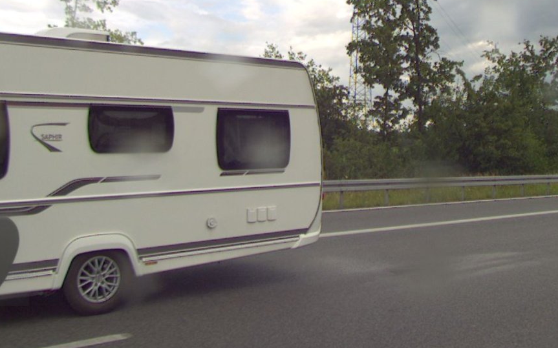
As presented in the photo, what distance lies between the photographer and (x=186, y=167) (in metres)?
6.63

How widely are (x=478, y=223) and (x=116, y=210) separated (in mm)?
9678

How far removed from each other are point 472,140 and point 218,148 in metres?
26.8

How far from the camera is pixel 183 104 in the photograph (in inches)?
259

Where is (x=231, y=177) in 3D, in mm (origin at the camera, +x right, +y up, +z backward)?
(-514, -37, -6987)

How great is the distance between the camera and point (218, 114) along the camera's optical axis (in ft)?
22.5

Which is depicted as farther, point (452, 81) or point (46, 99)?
point (452, 81)

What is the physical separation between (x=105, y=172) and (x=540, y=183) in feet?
92.6

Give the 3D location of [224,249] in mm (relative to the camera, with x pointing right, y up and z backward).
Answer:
(-578, -781, -6948)

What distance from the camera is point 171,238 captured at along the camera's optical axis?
647 cm

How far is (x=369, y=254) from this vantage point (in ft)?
31.1

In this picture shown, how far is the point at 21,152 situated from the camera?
5.63m

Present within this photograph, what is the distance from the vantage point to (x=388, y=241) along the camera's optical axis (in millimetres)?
10879

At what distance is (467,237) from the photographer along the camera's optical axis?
37.0 ft

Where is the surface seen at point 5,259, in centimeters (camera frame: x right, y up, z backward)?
(-232, -70, -555)

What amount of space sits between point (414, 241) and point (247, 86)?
515cm

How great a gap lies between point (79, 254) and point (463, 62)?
32867mm

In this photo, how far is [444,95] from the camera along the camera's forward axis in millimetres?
33102

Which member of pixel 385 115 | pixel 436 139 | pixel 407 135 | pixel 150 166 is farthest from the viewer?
pixel 407 135

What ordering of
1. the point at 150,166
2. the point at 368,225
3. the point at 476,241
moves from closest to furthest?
the point at 150,166
the point at 476,241
the point at 368,225

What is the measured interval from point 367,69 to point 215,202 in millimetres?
26205

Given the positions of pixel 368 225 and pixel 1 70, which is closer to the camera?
pixel 1 70
